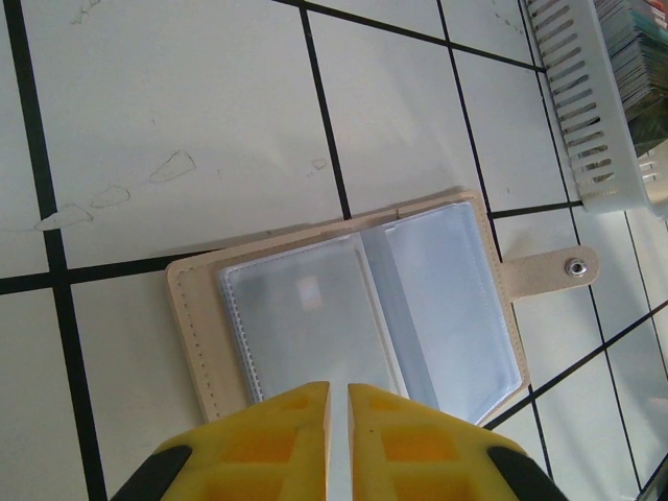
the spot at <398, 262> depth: 6.6 in.
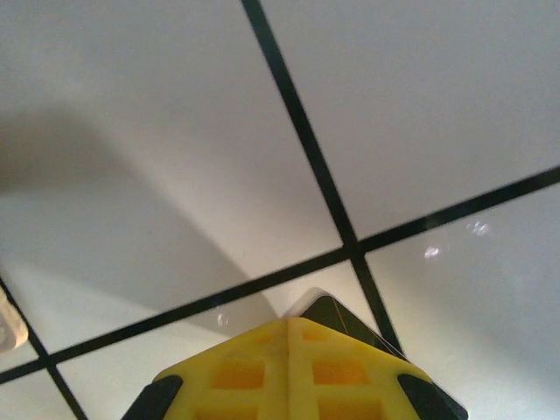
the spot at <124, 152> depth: 3.4 in.
